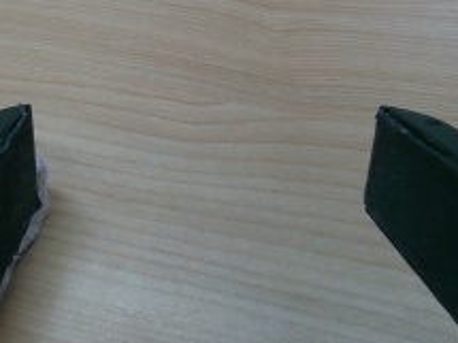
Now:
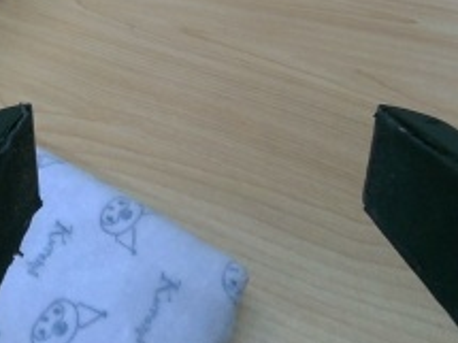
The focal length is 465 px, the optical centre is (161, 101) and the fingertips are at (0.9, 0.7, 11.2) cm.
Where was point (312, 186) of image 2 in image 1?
[144, 77]
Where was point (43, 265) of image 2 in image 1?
out of view
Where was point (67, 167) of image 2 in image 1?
out of view
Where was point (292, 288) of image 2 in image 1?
[117, 183]
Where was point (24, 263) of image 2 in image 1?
out of view
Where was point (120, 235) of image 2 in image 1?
out of view
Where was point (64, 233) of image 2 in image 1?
out of view
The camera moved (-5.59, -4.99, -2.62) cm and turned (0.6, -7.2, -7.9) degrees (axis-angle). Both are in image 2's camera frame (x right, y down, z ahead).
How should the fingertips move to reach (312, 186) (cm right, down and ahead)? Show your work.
Same point in image 1: (144, 77)
Lens distortion: small
Corrected for the turn = (144, 77) rotated by (-0.6, 7.2, 7.9) degrees = (206, 84)
Disparity in x = 206 - 312 = -106 px
Pixels from centre = 206 - 161 = 45 px
Depth = (focal length * move right - pixels from centre * move ahead) / disparity = (465 * (-5.59) - 45 * (-2.62)) / (-106) = (-2599.35 - (-117.9)) / (-106) = -2481.45 / (-106) = 23.4 cm
Right of the camera = (x - centre x) * depth / focal length = (312 - 161) * 23.4 / 465 = 7.6 cm
Down from the camera = (y - centre y) * depth / focal length = (186 - 101) * 23.4 / 465 = 4.3 cm
Offset = (right, down, depth) - fingertips = (7.6, 4.3, 23.4) - (0.9, 0.7, 11.2) = (6.7, 3.6, 12.2) cm
Between the fingers? no
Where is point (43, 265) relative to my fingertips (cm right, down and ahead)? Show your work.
Same point in image 1: out of view, so can't triangulate
Depth ≈ 19.6 cm
Right of the camera = (x - centre x) * depth / focal length = (43 - 161) * 19.6 / 465 = -5.0 cm
Down from the camera = (y - centre y) * depth / focal length = (265 - 101) * 19.6 / 465 = 6.9 cm
Offset = (right, down, depth) - fingertips = (-5.0, 6.9, 19.6) - (0.9, 0.7, 11.2) = (-5.9, 6.2, 8.4) cm
Between the fingers? no
